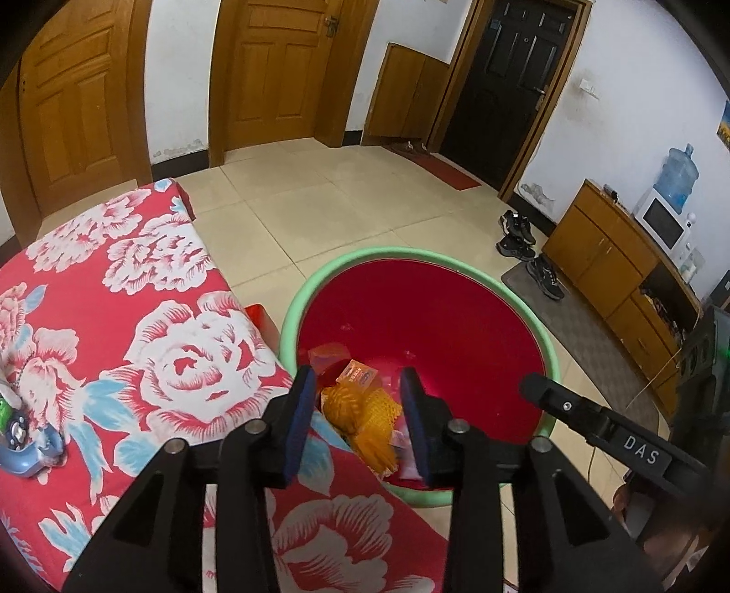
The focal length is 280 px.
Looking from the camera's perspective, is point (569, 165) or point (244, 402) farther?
point (569, 165)

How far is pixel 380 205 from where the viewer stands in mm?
1389

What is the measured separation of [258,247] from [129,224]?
0.842 meters

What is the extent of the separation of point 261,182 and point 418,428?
1505 mm

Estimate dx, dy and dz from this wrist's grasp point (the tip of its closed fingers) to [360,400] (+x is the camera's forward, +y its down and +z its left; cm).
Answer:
(23.5, 10.0, 0.2)

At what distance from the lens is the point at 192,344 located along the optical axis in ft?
0.476

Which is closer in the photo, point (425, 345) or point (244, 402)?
point (244, 402)

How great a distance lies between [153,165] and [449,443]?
1.724m

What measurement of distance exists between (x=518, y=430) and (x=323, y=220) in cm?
114.9

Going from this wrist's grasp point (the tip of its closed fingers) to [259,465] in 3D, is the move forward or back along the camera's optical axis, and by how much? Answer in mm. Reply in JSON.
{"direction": "back", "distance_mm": 66}

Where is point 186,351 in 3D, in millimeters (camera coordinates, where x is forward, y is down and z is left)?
(141, 29, 104)

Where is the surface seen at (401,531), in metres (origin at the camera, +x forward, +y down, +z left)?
(0.102, 0.112, -0.020)

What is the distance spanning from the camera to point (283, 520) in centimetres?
9.7

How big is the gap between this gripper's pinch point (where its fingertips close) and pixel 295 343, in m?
0.083

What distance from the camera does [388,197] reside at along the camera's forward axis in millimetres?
1469

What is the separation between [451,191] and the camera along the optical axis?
5.793ft

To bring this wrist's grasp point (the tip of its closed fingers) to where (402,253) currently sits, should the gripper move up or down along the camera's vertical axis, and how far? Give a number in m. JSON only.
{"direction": "up", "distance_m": 0.084}

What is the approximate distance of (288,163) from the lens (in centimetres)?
152.7

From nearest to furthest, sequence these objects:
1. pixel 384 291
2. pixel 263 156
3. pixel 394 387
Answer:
pixel 384 291
pixel 394 387
pixel 263 156

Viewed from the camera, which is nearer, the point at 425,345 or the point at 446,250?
the point at 425,345

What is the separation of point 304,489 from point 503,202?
7.609 ft

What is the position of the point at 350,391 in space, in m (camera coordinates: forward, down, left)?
(0.372, 0.124, 0.015)

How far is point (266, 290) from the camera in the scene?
891 mm

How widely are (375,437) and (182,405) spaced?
275 millimetres

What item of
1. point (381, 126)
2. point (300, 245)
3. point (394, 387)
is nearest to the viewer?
point (394, 387)

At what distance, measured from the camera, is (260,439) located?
7.0cm

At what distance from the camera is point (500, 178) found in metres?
1.998
